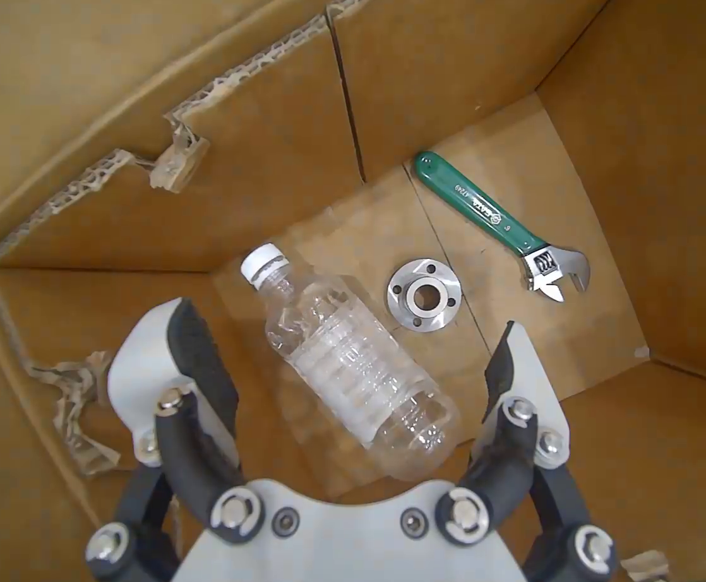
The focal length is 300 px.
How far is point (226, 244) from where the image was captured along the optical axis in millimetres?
212

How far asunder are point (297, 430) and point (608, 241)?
28.8 centimetres

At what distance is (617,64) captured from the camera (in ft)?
0.508

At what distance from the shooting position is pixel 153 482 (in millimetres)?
71

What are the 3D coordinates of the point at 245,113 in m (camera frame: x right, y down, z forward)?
(-0.039, -0.065, 0.111)

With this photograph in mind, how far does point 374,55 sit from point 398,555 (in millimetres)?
152

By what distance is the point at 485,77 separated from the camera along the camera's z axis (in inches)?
6.71

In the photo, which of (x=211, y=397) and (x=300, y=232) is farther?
(x=300, y=232)

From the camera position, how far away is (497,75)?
17.5 cm

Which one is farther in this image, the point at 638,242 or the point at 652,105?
the point at 638,242

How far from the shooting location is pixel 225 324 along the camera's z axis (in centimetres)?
24.0

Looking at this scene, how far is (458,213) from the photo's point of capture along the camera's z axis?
23.5cm

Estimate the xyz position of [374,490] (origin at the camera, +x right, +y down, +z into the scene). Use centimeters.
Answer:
(1.8, 16.6, 23.8)

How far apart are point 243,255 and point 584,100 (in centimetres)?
26.2

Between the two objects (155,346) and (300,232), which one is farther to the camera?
(300,232)

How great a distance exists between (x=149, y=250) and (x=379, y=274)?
15.5cm

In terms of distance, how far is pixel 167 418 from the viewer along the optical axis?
0.233ft

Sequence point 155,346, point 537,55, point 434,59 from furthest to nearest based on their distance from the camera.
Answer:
1. point 537,55
2. point 434,59
3. point 155,346

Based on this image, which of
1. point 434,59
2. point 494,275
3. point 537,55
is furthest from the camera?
point 494,275

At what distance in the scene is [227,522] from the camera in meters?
0.054

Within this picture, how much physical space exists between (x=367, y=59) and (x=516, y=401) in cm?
13.1

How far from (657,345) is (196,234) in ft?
1.073

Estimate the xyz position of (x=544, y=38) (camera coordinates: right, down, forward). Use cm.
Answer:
(10.2, -13.5, 15.7)
